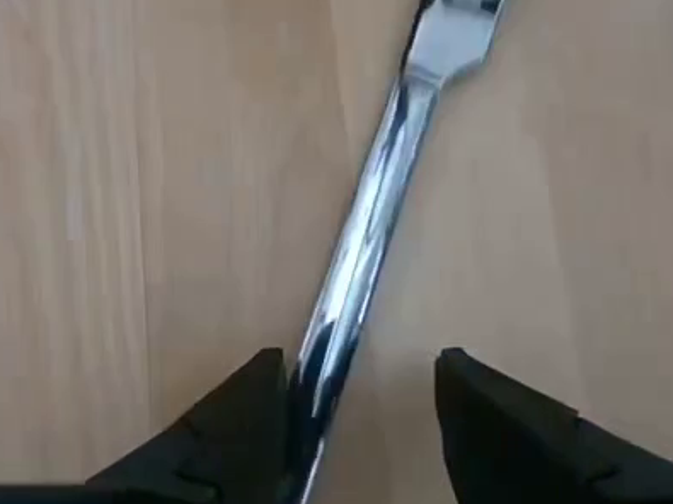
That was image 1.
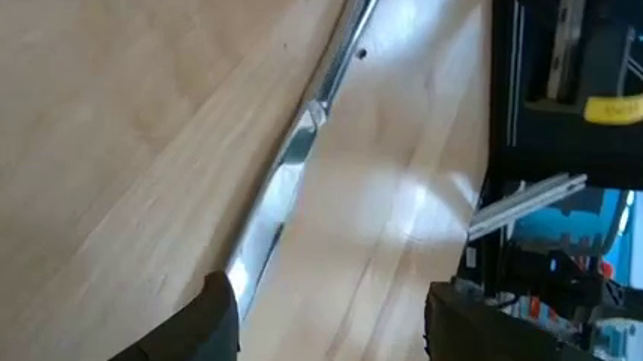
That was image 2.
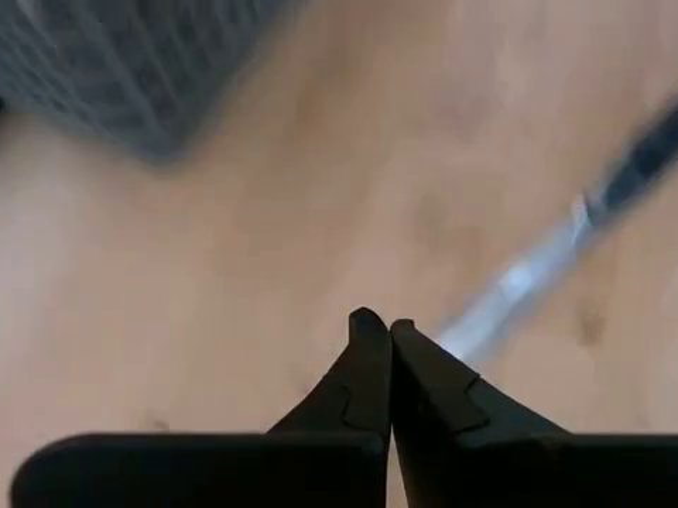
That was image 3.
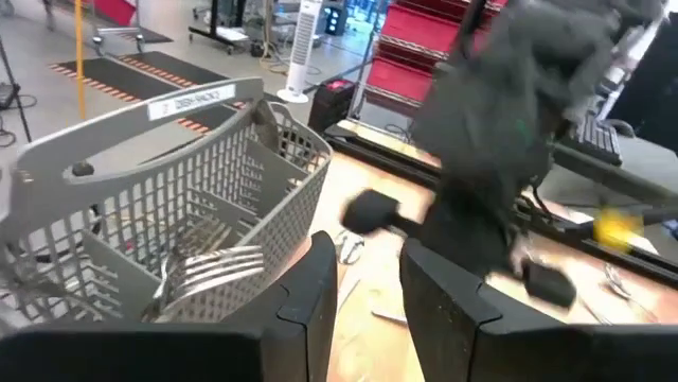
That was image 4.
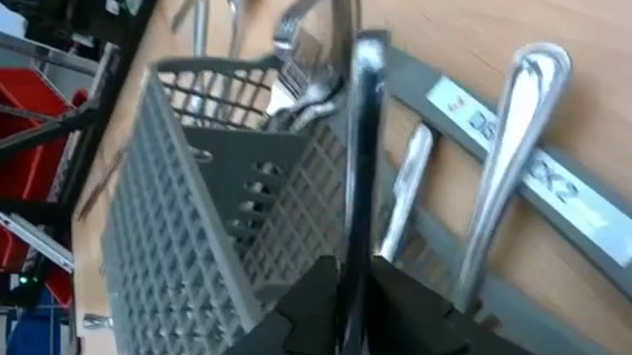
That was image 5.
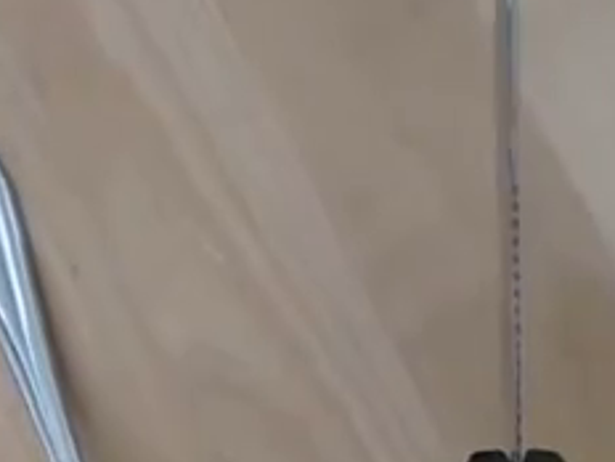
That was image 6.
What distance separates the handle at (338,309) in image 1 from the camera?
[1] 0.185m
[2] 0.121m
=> 2
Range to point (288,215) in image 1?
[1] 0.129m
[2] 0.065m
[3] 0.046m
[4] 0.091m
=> 1
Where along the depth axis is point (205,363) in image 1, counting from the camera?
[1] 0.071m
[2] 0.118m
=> 2
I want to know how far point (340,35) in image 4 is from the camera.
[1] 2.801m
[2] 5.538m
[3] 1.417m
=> 2
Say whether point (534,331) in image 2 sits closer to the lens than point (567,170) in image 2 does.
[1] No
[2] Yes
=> 2
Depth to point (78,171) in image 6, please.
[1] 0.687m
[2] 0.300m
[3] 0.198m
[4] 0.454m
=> 3
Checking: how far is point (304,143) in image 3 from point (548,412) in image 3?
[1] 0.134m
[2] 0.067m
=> 1
